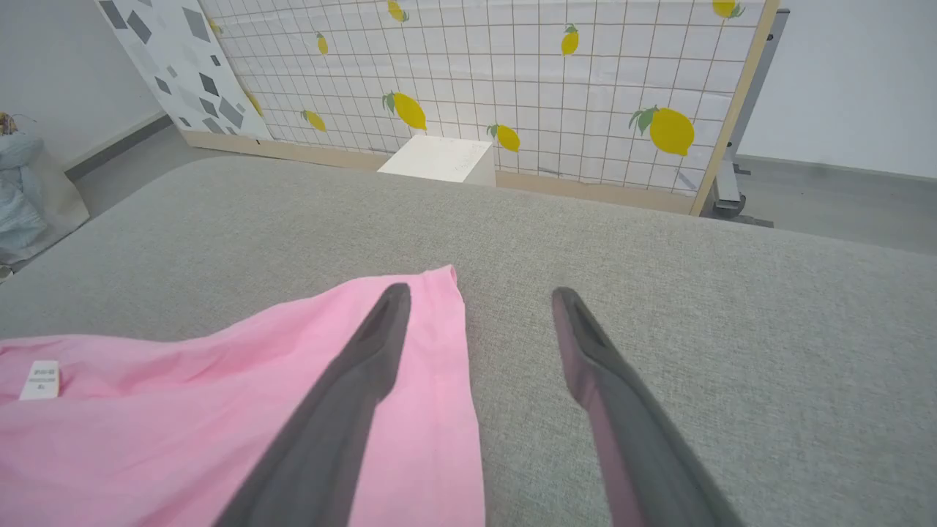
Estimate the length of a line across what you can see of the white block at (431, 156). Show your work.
Real size ≈ 21.8 cm
Edge pixels: (396, 153), (493, 164)
Size in pixels = √((493 − 396)² + (164 − 153)²) = 98 px
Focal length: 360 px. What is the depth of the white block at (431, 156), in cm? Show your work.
Depth = focal length × real size / size in pixels = 360 × 21.8 / 98 = 80.1 cm
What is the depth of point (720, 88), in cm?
53.1
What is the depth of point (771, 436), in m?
0.16
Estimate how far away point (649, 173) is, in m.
0.67
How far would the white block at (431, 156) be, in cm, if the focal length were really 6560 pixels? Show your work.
Depth = focal length × real size / size in pixels = 6560 × 21.8 / 98 = 1459.3 cm
